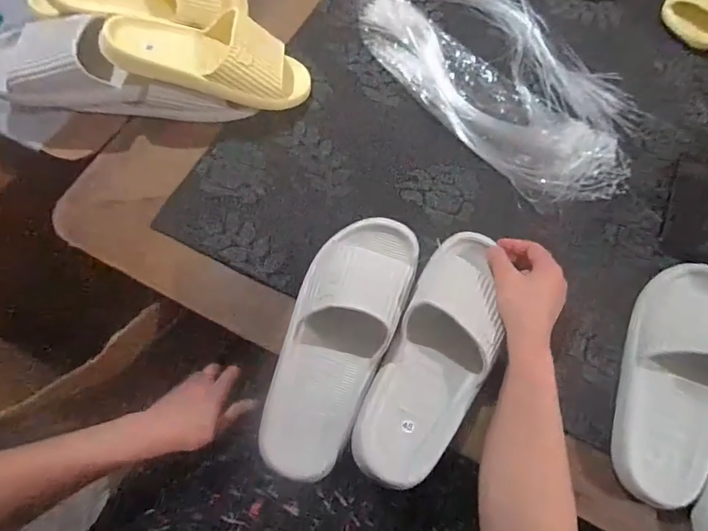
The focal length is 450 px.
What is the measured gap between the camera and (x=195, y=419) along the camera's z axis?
19.04 inches

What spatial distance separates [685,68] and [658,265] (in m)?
0.37

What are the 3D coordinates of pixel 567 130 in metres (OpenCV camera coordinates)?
(0.291, -0.184, 0.623)

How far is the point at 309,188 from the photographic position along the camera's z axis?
1.883ft

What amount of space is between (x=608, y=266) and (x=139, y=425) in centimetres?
57.4

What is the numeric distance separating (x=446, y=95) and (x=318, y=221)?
267 millimetres

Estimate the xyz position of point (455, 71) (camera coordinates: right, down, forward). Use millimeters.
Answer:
(145, -279, 651)

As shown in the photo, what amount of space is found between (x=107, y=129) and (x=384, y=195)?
400 mm

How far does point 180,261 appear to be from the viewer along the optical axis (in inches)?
23.39

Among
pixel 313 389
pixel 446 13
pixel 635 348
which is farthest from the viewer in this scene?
pixel 446 13

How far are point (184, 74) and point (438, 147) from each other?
33.7 cm

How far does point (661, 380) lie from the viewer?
1.635 feet

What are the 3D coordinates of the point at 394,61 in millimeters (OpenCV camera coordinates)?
(58, -299, 661)

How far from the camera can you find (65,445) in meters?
0.42

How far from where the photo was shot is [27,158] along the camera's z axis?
2.152ft

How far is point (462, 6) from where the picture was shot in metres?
0.71

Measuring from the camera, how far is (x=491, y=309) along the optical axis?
482 mm

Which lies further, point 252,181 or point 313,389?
point 252,181

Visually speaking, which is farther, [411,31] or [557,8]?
[557,8]

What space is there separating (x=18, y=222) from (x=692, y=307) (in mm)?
933

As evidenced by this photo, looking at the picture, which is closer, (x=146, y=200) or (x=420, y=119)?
(x=146, y=200)

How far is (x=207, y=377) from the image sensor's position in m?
0.52

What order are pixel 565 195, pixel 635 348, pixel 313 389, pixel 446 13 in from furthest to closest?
pixel 446 13 → pixel 565 195 → pixel 635 348 → pixel 313 389
